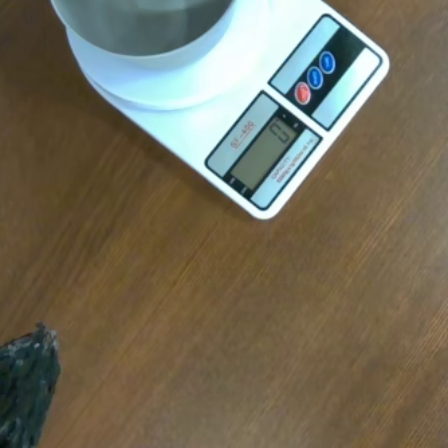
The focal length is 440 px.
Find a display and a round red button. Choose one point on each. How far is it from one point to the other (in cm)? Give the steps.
Display: pixel (276, 137), depth ~ 31.0 cm
Round red button: pixel (301, 91), depth ~ 31.2 cm
Gap across the image ~ 3.7 cm
Depth gap = 31.2 - 31.0 = 0.2 cm
Distance = sqrt(gap across the image**2 + depth gap**2) = sqrt(3.7**2 + 0.2**2) = 3.7 cm
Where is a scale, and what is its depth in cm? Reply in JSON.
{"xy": [250, 110], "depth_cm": 30.9}
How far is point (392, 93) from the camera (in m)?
0.33
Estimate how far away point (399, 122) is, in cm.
32.6
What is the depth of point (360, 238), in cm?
31.8
